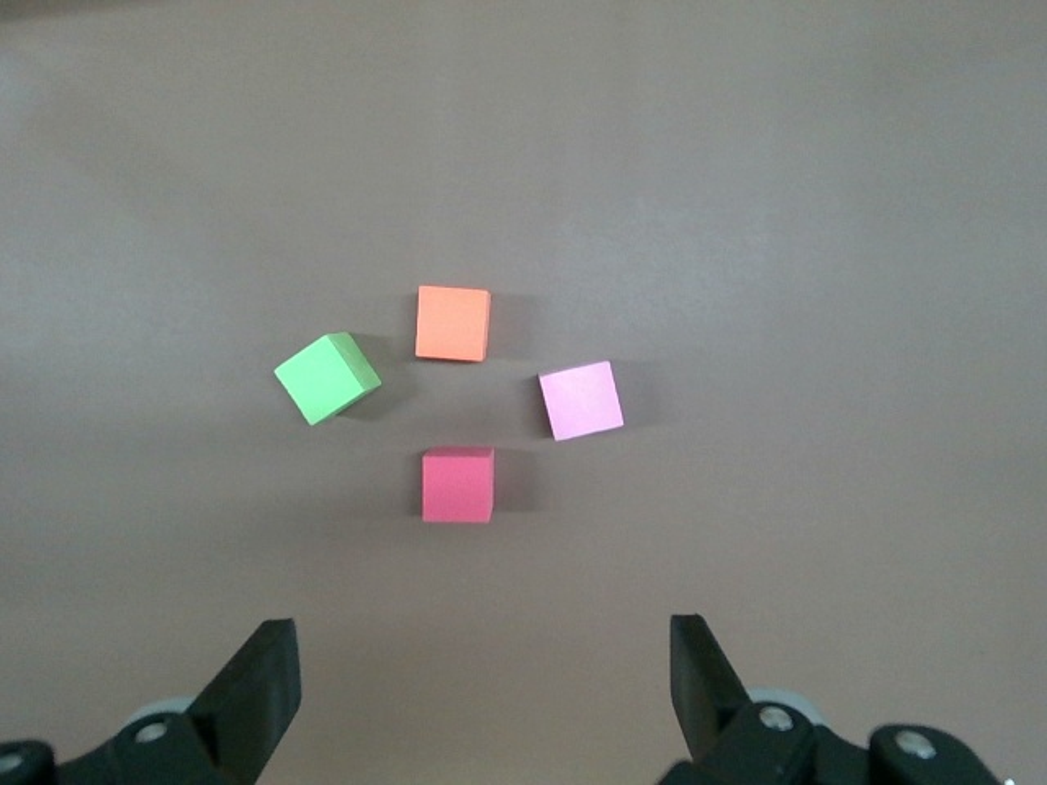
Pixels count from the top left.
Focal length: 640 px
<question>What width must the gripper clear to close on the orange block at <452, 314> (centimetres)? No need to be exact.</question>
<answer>6 cm</answer>
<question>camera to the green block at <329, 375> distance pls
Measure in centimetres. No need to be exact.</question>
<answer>56 cm</answer>
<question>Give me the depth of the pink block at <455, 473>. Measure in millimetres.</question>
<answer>567 mm</answer>
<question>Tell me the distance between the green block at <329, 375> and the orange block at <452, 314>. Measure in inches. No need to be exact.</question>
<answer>5 in</answer>
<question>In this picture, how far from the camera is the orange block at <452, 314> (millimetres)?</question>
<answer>554 mm</answer>
